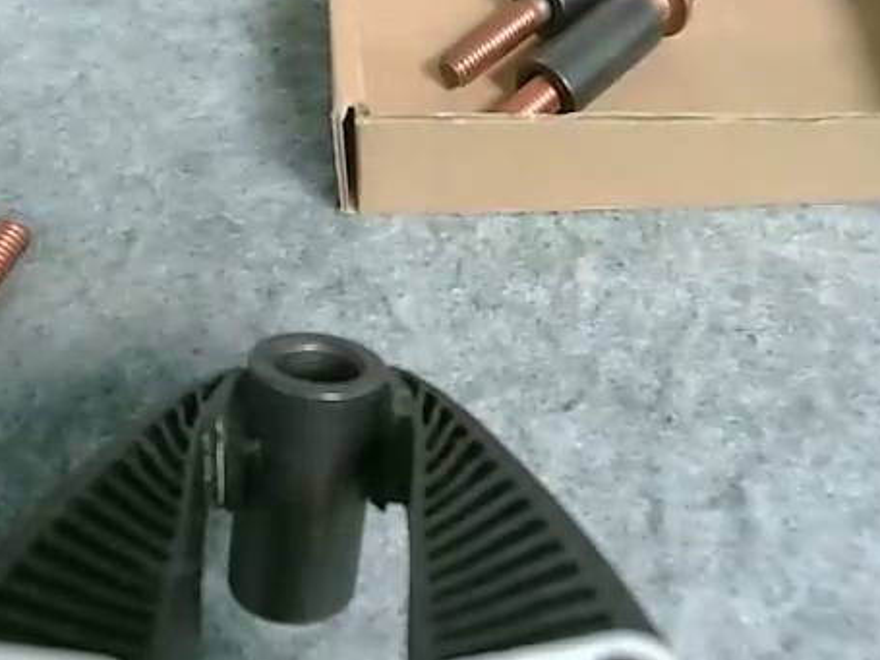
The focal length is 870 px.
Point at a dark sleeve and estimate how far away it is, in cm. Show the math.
Position in the image: (302, 479)
Endpoints: (305, 624), (315, 334)
Apparent span = sqrt((315 - 305)**2 + (624 - 334)**2) = 290 px
Actual span ~ 4.1 cm
Distance from the camera = focal length * actual span / apparent span = 870 * 4.1 / 290 = 12.3 cm
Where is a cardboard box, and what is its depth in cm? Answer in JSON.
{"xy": [645, 157], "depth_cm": 17.9}
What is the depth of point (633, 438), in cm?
17.2
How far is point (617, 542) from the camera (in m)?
0.16
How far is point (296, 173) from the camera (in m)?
0.20
